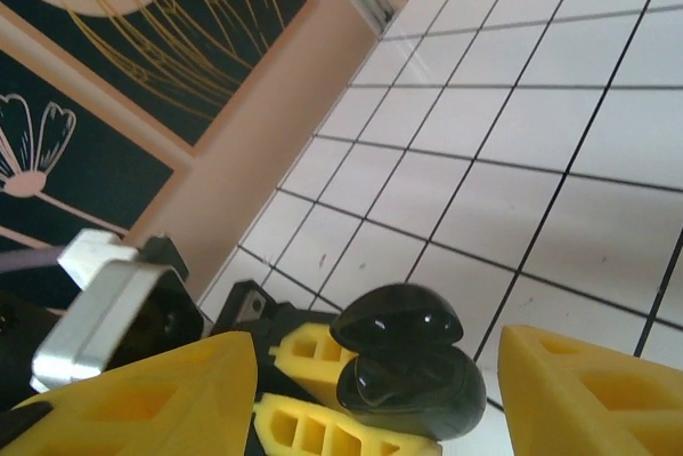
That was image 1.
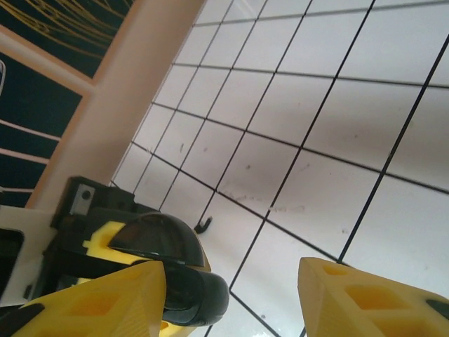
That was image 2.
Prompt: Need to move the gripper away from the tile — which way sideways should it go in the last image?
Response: Left

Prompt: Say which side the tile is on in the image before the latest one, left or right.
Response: Right

